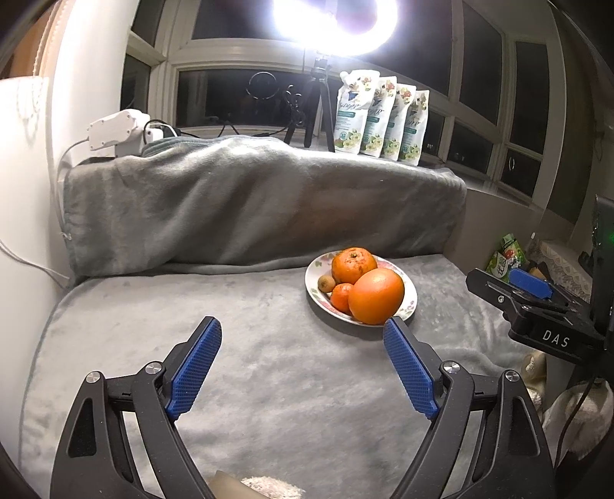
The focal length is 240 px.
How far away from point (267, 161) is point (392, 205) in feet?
0.801

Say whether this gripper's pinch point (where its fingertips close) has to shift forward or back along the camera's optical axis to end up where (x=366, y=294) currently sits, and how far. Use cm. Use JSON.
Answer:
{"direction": "forward", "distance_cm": 13.5}

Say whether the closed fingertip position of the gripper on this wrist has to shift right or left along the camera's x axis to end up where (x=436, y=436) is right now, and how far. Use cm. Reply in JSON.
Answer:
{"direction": "right", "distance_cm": 3.8}

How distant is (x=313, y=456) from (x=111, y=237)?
1.354ft

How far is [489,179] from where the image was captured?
1.448 meters

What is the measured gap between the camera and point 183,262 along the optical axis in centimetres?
37.0

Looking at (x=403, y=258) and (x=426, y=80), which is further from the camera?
(x=426, y=80)

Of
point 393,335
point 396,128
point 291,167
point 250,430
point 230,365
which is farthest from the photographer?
point 396,128

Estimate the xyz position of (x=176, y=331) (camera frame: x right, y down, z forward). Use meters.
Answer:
(-0.165, 0.099, 0.266)

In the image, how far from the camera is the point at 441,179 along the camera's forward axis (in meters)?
0.423

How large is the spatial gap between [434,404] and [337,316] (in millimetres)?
231

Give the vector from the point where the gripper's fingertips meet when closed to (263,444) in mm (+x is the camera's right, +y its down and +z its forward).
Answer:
(-37, 142, 36)

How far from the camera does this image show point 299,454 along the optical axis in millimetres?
161

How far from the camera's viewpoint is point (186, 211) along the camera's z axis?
309mm

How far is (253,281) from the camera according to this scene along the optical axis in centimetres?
37.1

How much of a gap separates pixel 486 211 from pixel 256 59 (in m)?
1.045

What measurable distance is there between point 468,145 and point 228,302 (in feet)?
5.995

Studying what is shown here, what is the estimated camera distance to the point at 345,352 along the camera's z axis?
274 millimetres

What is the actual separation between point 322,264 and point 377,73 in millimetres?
456

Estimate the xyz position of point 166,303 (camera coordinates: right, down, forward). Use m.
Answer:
(-0.200, 0.071, 0.302)

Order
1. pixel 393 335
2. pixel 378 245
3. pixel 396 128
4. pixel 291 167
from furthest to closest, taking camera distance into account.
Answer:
pixel 396 128, pixel 378 245, pixel 291 167, pixel 393 335

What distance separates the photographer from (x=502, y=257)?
60.3cm

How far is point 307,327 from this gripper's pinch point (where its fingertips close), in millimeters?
187

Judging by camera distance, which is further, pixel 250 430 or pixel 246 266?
pixel 246 266

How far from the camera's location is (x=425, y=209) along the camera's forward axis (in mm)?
445

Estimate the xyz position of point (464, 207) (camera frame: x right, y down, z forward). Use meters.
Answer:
(0.401, -0.120, 0.479)

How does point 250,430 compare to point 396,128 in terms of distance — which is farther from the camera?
point 396,128
